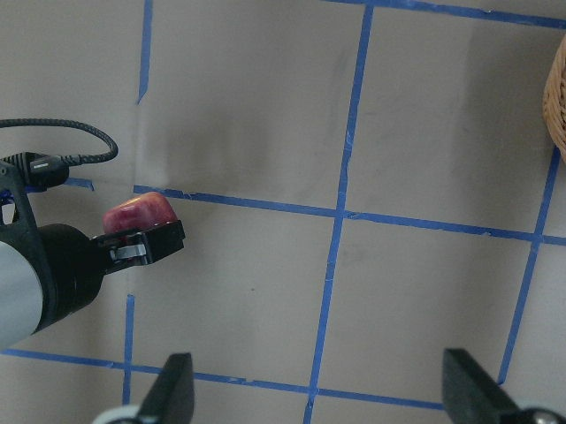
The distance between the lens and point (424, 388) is 52.9 centimeters.
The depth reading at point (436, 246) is 49.2 centimeters.
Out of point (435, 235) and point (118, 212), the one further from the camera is point (435, 235).
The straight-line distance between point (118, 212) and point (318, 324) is 27.6 centimeters.
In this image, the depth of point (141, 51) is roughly 46.3 centimeters.
